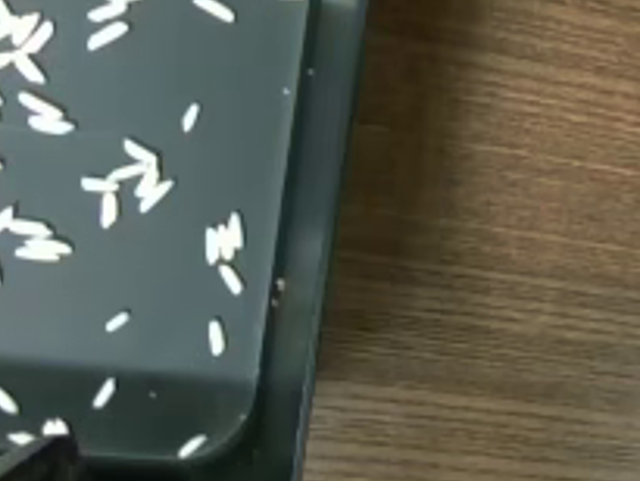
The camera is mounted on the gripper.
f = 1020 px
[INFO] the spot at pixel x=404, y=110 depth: 17.8 cm
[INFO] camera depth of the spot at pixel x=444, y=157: 18.1 cm
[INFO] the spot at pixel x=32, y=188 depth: 18.5 cm
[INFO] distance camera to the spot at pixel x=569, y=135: 17.8 cm
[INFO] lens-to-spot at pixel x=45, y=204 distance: 18.6 cm
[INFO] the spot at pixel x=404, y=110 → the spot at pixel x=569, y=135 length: 3.0 cm
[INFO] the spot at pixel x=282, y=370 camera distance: 19.0 cm
